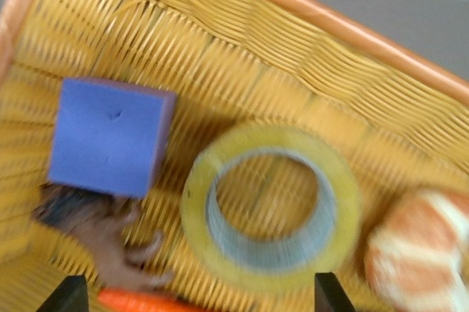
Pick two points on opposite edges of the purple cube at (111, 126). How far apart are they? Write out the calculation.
Real size ≈ 6.5 cm
Opposite edges: (100, 192), (120, 83)
Size in pixels = √((120 − 100)² + (192 − 83)²) = 111 px
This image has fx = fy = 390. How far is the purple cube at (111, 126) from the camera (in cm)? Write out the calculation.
Distance from the camera = focal length × real size ÷ size in pixels = 390 × 6.5 ÷ 111 = 22.8 cm
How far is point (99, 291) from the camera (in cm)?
29.5
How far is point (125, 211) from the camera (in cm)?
27.2
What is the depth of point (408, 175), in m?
0.278
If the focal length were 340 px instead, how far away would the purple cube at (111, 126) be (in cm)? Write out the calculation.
Distance from the camera = focal length × real size ÷ size in pixels = 340 × 6.5 ÷ 111 = 19.9 cm
